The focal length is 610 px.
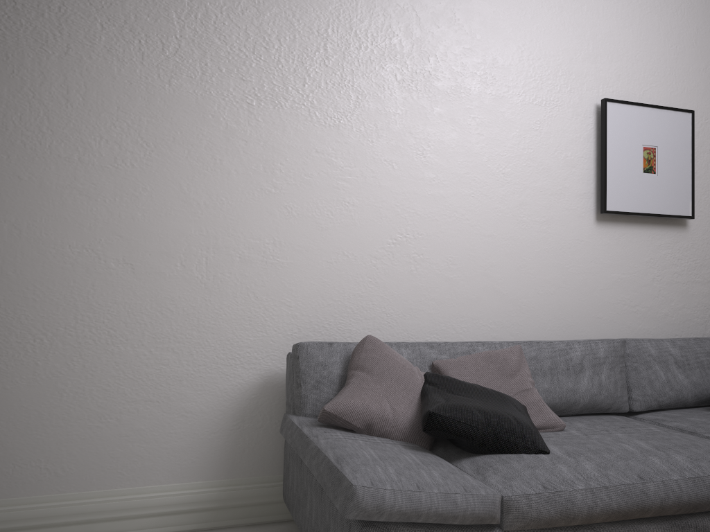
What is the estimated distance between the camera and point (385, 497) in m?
1.47

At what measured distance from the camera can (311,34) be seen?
8.66 feet

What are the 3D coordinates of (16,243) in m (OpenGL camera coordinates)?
(-1.33, 0.09, -2.25)

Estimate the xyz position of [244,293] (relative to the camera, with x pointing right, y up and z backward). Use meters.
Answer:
(-0.55, -0.11, -2.52)

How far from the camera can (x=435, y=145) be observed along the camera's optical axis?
111 inches

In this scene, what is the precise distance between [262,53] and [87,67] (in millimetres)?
676

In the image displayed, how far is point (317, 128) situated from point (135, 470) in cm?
156

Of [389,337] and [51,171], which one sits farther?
[389,337]

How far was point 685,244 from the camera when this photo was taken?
129 inches

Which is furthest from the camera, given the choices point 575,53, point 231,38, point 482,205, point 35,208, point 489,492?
point 575,53

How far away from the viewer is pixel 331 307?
2.64 m

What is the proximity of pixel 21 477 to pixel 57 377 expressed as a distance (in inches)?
14.9

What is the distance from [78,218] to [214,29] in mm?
933

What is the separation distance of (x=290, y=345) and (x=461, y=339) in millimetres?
793

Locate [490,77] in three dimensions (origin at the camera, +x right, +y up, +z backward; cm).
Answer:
(53, 90, -292)

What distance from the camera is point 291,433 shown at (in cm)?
211

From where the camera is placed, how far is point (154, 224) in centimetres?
241

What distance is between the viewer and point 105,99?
236 cm

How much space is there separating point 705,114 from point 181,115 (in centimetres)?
273

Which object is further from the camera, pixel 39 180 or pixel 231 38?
pixel 231 38

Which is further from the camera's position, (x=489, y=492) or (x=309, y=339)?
(x=309, y=339)

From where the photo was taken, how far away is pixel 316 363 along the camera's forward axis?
2.28m

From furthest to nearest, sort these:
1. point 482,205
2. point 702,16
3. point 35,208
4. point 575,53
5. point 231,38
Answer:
point 702,16, point 575,53, point 482,205, point 231,38, point 35,208
